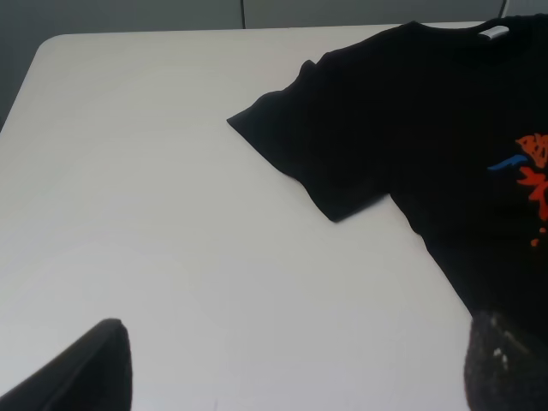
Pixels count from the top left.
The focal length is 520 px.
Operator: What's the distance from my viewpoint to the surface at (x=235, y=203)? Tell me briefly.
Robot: In this image, the depth of the surface at (x=235, y=203) is roughly 48.5 cm.
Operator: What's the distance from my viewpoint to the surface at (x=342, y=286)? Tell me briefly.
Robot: In this image, the depth of the surface at (x=342, y=286) is roughly 42.7 cm.
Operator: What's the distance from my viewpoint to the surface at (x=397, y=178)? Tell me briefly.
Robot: In this image, the depth of the surface at (x=397, y=178) is roughly 47.7 cm.
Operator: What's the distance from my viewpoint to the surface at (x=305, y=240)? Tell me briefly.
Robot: In this image, the depth of the surface at (x=305, y=240) is roughly 45.7 cm.
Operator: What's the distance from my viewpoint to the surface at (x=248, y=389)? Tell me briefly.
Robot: In this image, the depth of the surface at (x=248, y=389) is roughly 37.4 cm.
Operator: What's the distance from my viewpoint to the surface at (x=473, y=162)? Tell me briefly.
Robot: In this image, the depth of the surface at (x=473, y=162) is roughly 48.5 cm.
